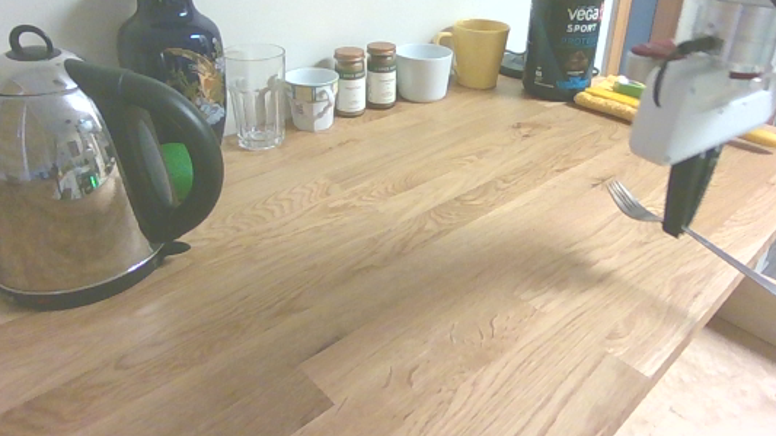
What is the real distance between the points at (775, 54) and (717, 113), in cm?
6.1
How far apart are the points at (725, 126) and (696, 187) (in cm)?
6.3
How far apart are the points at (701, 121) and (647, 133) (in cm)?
5.0
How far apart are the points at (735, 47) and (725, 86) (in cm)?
4.1
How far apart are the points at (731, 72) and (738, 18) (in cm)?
4.7
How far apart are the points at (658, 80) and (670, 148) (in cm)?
5.4
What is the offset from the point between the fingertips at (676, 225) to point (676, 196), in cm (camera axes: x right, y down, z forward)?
-0.9, -3.0, -2.2
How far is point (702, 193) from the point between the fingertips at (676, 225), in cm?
4.1
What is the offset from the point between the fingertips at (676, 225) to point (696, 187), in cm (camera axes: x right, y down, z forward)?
0.4, -3.9, -3.3
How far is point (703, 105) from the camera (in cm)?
45.3
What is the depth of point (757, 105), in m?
0.518
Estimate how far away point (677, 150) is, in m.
0.446
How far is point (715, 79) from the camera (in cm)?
44.2
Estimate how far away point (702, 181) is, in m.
0.520
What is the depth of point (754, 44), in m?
0.432
